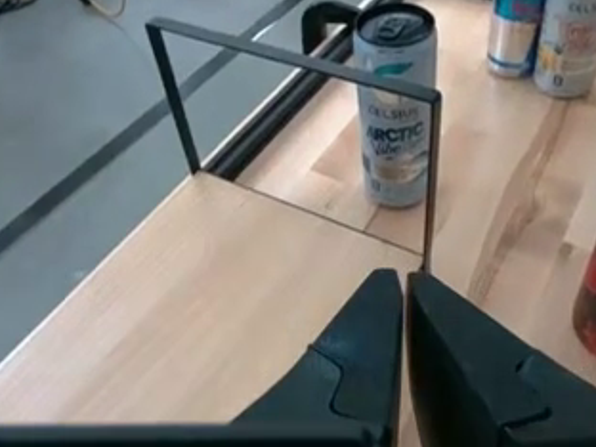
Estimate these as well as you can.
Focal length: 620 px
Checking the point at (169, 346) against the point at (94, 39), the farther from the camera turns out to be the point at (94, 39).
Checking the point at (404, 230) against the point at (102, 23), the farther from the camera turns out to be the point at (102, 23).
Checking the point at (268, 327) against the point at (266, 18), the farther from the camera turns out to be the point at (266, 18).
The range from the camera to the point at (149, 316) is 410 mm.
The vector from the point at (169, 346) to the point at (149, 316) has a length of 28 mm.
